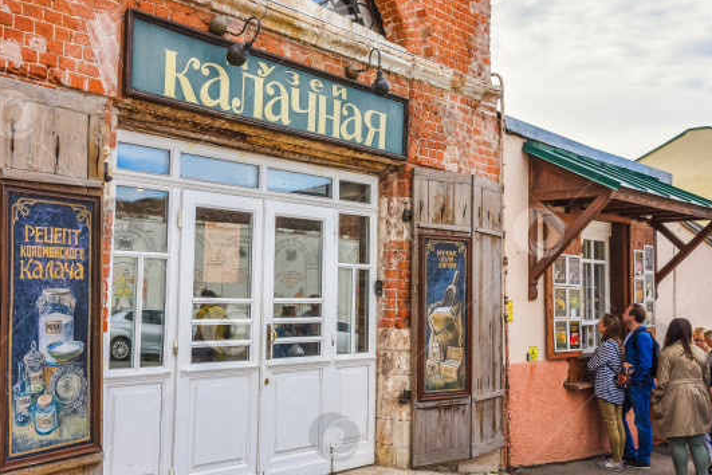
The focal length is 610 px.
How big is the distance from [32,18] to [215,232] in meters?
1.93

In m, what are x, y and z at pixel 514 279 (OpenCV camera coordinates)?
(1.78, 0.48, 7.08)

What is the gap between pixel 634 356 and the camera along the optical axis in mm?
7590

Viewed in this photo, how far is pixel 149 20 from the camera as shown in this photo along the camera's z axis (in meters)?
3.99

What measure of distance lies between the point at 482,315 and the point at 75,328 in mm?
4067

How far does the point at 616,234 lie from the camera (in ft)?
29.1

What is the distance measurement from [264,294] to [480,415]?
275 centimetres

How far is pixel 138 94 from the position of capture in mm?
3897

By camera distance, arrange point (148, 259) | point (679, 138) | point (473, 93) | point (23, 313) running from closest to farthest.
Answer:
point (23, 313) → point (148, 259) → point (473, 93) → point (679, 138)

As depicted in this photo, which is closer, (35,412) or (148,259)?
(35,412)

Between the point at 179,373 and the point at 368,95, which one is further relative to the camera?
the point at 368,95

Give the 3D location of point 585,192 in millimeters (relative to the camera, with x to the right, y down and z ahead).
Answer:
(2486, -488, 6915)

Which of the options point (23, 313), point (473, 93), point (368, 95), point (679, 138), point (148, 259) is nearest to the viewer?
point (23, 313)

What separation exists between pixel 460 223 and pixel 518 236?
1284 mm

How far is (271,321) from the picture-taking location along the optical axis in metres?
5.02

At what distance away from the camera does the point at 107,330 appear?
396 cm

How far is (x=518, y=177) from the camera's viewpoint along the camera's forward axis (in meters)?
7.25

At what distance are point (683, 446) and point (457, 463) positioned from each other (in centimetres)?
228

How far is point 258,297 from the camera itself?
4925 millimetres

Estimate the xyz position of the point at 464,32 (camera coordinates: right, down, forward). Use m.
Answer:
(1.13, -2.16, 6.59)

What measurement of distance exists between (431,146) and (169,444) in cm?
366

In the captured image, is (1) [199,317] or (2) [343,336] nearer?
(1) [199,317]

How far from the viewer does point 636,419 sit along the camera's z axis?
25.2 feet
